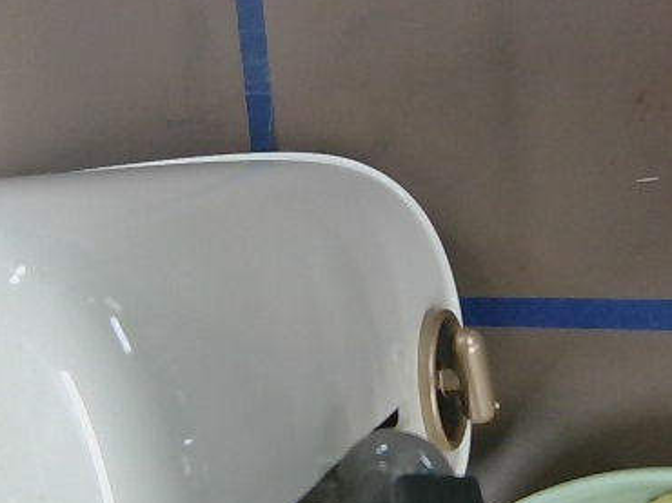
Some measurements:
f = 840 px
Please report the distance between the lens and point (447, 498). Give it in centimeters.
14.6
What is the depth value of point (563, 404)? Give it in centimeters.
27.3
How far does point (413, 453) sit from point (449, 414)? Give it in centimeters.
6.9
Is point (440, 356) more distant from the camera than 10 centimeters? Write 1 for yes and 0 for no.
1
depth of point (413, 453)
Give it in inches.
6.7
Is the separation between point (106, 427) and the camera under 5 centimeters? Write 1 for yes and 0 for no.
0
